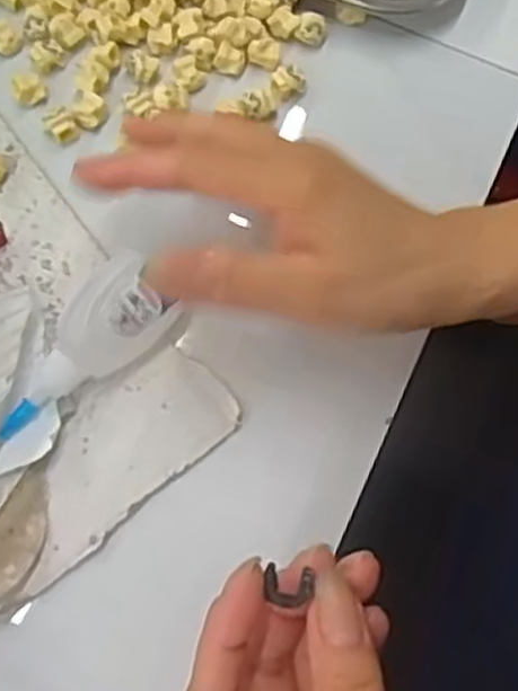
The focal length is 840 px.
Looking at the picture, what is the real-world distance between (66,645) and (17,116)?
234mm

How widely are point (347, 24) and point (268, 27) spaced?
42mm

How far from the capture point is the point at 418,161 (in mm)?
396

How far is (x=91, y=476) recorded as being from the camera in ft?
1.078

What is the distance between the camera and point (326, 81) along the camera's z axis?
399mm

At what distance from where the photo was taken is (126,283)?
33.1 cm

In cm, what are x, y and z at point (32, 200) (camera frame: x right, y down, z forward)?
(-10.3, -6.6, 37.0)

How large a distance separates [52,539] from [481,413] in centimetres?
29.6

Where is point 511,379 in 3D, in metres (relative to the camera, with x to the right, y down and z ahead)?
(0.154, 0.019, 0.519)

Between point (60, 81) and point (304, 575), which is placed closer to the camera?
point (304, 575)

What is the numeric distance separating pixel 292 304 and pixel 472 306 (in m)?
0.070

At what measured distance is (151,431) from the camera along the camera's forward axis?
0.336 meters

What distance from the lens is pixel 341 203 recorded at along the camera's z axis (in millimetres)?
303

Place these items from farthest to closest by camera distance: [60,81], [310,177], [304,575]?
1. [60,81]
2. [310,177]
3. [304,575]

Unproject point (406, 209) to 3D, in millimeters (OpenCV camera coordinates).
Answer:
(55, -52, 311)

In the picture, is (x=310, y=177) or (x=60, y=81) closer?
(x=310, y=177)

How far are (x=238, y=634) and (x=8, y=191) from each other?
219 millimetres

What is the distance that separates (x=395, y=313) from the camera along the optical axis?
30.7 cm

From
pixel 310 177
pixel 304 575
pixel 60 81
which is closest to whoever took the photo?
pixel 304 575

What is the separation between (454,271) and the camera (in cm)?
30.9

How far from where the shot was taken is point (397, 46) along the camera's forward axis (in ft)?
1.366
